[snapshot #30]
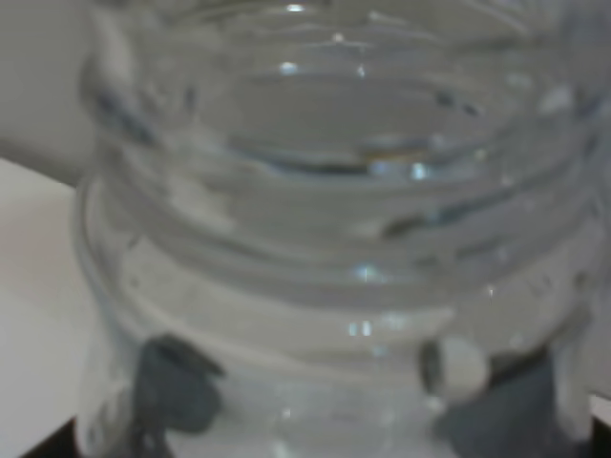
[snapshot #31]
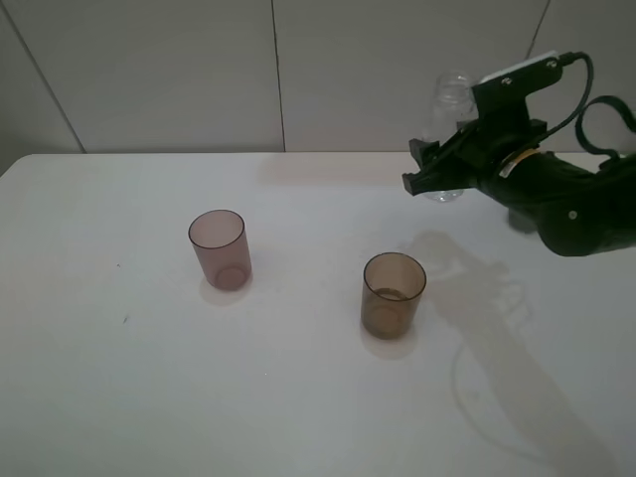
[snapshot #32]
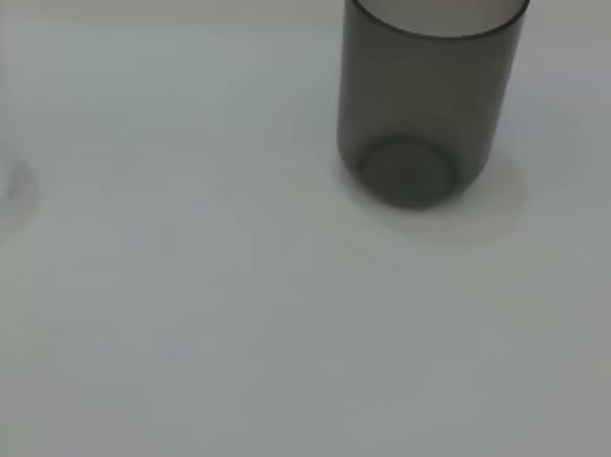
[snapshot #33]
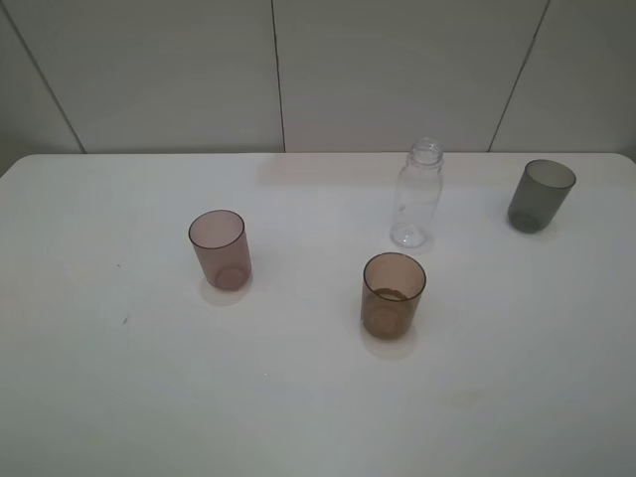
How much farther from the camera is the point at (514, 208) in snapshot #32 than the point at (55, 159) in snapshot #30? 96 mm
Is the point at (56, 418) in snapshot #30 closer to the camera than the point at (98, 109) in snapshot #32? yes
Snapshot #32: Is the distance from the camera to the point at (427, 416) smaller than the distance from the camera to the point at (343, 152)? yes
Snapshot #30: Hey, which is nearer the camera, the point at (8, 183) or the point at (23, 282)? the point at (23, 282)
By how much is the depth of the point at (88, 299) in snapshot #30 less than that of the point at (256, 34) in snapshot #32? 250 mm
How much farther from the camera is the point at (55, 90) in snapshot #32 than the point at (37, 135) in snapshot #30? 130 mm
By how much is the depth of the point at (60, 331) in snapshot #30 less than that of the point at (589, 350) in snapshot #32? 157 mm
